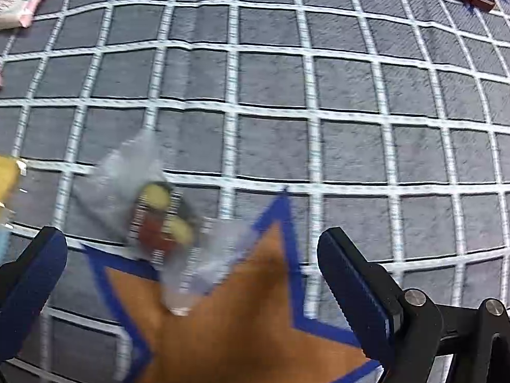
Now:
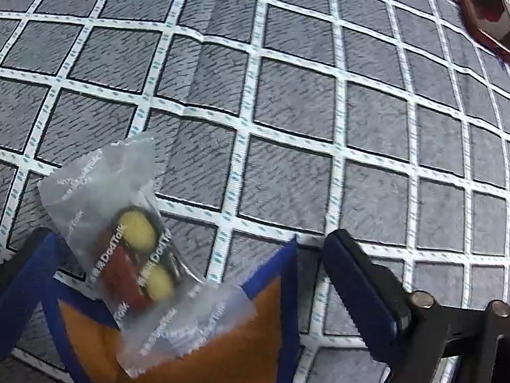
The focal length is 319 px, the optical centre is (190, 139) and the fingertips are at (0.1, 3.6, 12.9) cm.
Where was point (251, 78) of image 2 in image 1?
[232, 71]
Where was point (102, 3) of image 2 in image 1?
[106, 33]
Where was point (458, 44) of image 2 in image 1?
[420, 2]
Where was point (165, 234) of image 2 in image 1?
[174, 193]
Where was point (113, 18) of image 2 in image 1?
[116, 43]
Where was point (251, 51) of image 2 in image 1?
[230, 49]
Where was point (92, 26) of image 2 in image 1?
[101, 53]
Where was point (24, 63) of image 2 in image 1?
[52, 92]
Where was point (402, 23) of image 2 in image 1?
out of view
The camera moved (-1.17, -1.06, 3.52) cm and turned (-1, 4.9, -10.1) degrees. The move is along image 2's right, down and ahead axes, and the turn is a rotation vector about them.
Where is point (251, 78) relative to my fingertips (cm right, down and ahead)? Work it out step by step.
In image 1: (232, 71)
Lens distortion: small
Corrected for the turn = (232, 71) rotated by (1, -4.9, 10.1) degrees = (216, 72)
Disparity in x = 216 - 251 = -35 px
Pixels from centre = 216 - 190 = 26 px
Depth = (focal length * move right - pixels from centre * move ahead) / disparity = (319 * (-1.17) - 26 * 3.52) / (-35) = (-373.23 - 91.52) / (-35) = -464.75 / (-35) = 13.3 cm
Right of the camera = (x - centre x) * depth / focal length = (251 - 190) * 13.3 / 319 = 2.5 cm
Down from the camera = (y - centre y) * depth / focal length = (78 - 139) * 13.3 / 319 = -2.5 cm
Offset = (right, down, depth) - fingertips = (2.5, -2.5, 13.3) - (0.1, 3.6, 12.9) = (2.4, -6.1, 0.4) cm
Between the fingers? no
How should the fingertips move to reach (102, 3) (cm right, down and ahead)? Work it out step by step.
In image 1: (106, 33)
Lens distortion: too large to triangulate
Estimated depth ~ 15.5 cm
Right of the camera ~ -4.7 cm
Down from the camera ~ -7.3 cm
Offset = (right, down, depth) - fingertips = (-4.7, -7.3, 15.5) - (0.1, 3.6, 12.9) = (-4.8, -10.9, 2.6) cm
Between the fingers? no
